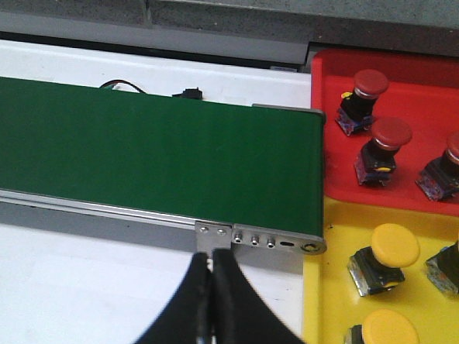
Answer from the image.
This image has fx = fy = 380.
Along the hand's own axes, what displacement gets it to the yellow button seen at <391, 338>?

right 0.121 m, down 0.126 m, forward 0.111 m

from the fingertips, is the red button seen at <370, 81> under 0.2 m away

no

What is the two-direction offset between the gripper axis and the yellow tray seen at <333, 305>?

right 0.110 m, down 0.163 m

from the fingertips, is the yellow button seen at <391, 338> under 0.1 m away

no

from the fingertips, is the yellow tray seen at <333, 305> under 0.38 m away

yes

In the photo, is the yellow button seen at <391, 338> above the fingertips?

no

